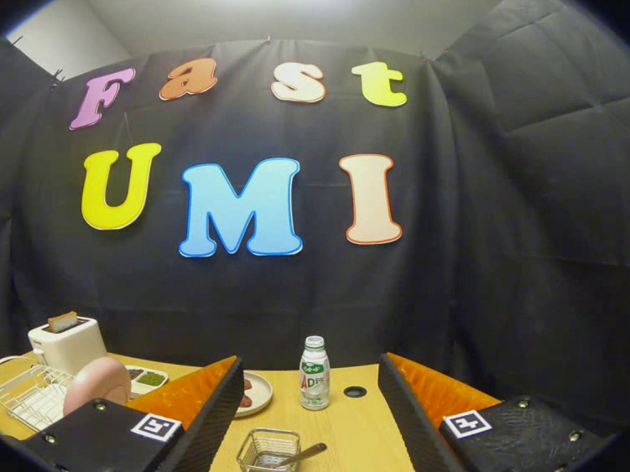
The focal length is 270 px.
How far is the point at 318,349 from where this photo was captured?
1.532ft

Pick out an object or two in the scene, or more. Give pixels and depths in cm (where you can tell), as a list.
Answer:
- white bottle [315,374]: 45.3 cm
- white wire dish rack [27,392]
- white toaster [67,343]
- pink plate [96,383]
- small wire basket [268,459]

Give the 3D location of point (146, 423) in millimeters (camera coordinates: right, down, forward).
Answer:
(-57, 70, 56)

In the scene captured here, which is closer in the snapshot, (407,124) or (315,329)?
(315,329)

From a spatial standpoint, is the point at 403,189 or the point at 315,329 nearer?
the point at 315,329

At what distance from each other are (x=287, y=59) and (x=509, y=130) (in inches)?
30.52

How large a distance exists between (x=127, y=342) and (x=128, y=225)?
409 millimetres

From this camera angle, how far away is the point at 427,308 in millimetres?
752

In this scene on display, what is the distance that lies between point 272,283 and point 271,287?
0.013 meters

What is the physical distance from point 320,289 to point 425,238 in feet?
1.164

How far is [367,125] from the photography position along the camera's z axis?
0.787m

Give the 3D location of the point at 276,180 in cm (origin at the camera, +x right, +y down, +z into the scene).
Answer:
(-10.5, -17.5, 73.5)

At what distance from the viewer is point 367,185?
2.504 feet

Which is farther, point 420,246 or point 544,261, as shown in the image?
point 420,246

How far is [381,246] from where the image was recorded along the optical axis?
751mm

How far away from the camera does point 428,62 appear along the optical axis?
2.769 ft

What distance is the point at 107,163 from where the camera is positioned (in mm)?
679

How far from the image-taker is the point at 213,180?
719 mm
